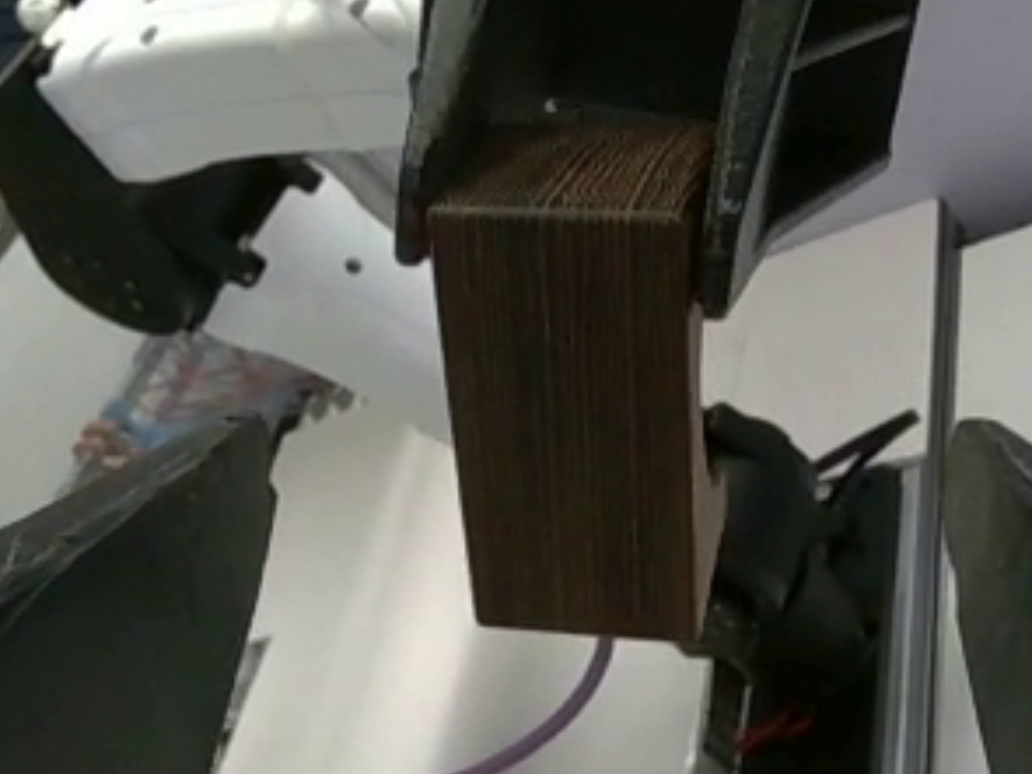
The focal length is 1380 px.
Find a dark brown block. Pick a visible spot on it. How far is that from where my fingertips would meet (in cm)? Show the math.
Where the fingertips would meet: at (605, 444), depth ~ 14.9 cm
Dark brown block: at (568, 225), depth ~ 14.9 cm
Forward = object depth - fingertip depth = 14.9 - 14.9 = 0.0 cm
Right of the fingertips ~ -0.4 cm
Down from the fingertips ~ -2.4 cm
Distance = sqrt(forward**2 + right**2 + down**2) = sqrt(0.0**2 + (-0.4)**2 + (-2.4)**2) = 2.4 cm
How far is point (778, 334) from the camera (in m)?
0.829
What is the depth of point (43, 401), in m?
2.100
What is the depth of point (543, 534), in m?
0.167
